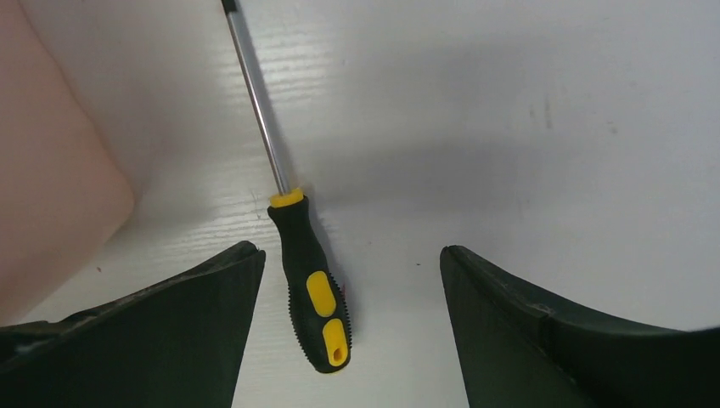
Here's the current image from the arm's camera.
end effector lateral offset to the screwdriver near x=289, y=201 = 3.2 cm to the left
